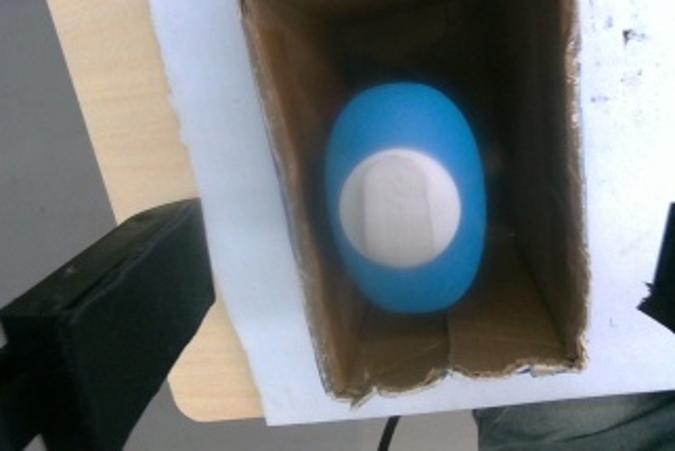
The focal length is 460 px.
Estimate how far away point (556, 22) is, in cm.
13.9
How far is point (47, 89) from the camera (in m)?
1.038
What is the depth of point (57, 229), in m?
1.119
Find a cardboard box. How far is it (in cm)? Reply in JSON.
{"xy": [451, 17], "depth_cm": 28.6}
